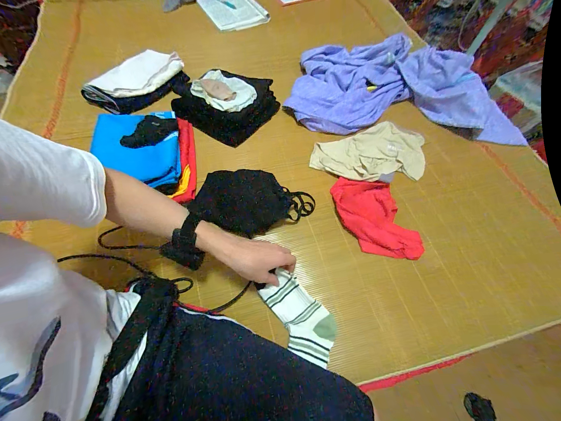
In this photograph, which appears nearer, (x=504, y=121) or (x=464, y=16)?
(x=504, y=121)

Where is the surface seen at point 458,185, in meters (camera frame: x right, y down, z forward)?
(0.461, -0.063, 0.616)

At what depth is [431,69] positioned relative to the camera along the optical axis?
2.458 ft

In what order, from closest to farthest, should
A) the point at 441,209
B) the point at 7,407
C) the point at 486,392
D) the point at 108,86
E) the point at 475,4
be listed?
1. the point at 7,407
2. the point at 486,392
3. the point at 441,209
4. the point at 108,86
5. the point at 475,4

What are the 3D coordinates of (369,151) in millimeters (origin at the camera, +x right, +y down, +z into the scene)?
(246, -162, 657)

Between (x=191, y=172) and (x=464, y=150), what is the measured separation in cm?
76.0

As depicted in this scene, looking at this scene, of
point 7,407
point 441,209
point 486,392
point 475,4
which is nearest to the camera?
point 7,407

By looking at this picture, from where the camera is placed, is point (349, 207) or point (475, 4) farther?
point (475, 4)

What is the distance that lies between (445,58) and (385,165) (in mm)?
445

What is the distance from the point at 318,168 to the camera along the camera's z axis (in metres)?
0.63

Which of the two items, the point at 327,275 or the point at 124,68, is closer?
the point at 327,275

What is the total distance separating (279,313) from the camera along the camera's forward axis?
0.46 meters

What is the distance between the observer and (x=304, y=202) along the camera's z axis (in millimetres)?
569

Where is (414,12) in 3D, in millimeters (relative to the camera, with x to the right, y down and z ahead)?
(850, -1252, 1508)

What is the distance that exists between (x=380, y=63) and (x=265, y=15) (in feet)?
1.77

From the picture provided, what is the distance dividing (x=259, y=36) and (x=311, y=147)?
2.256 feet

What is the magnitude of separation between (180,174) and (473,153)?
2.613 ft

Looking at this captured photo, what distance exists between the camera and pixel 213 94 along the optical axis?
0.65 meters

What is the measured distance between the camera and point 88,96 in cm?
68.9

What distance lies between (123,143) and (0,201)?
426mm

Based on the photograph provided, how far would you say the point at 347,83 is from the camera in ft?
2.46

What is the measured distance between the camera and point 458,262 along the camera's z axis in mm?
526

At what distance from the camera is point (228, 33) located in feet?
3.35
